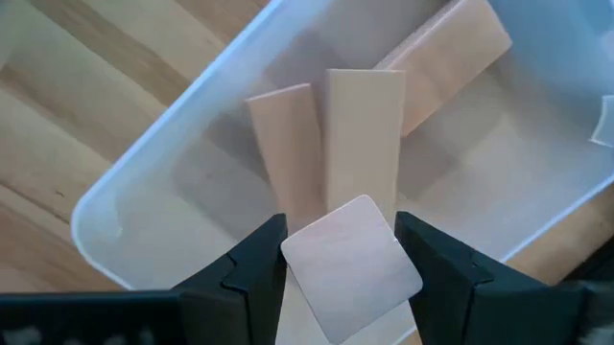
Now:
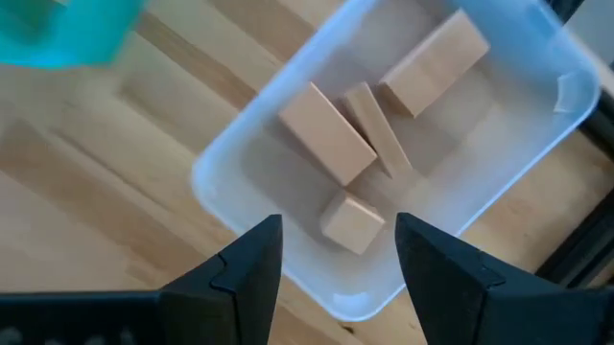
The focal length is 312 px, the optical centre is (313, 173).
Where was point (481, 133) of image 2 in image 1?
[484, 152]
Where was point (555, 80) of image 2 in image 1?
[598, 99]
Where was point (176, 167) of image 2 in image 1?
[89, 180]
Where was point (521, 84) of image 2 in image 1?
[544, 94]
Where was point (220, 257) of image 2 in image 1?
on the gripper
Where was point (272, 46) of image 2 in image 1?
[215, 23]
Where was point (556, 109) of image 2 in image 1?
[593, 140]
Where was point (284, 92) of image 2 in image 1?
[231, 88]
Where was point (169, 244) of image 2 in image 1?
[86, 274]
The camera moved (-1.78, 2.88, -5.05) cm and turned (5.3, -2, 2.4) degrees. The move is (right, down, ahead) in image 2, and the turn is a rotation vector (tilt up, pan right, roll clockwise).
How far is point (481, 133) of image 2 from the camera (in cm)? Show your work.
Same point in image 1: (484, 152)
Lens distortion: small
Without the rotation = (484, 152) rotated by (-5.3, 2, -2.4) degrees = (497, 173)
Disparity in y = 173 − 133 = 40 px
Pixels from centre = 173 − 173 = 0 px
Depth = (focal length × move down − pixels from centre × move ahead) / disparity = (312 × 2.88 − 0 × (-5.05)) / 40 = (898.56 − 0) / 40 = 898.56 / 40 = 22.5 cm
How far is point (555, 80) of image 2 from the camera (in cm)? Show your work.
Same point in image 1: (598, 99)
Lens distortion: small
Without the rotation = (598, 99) rotated by (-5.3, 2, -2.4) degrees = (610, 115)
Disparity in x = 610 − 555 = 55 px
Pixels from centre = 610 − 313 = 297 px
Depth = (focal length × move right − pixels from centre × move ahead) / disparity = (312 × (-1.78) − 297 × (-5.05)) / 55 = (-555.36 − (-1499.85)) / 55 = 944.49 / 55 = 17.2 cm
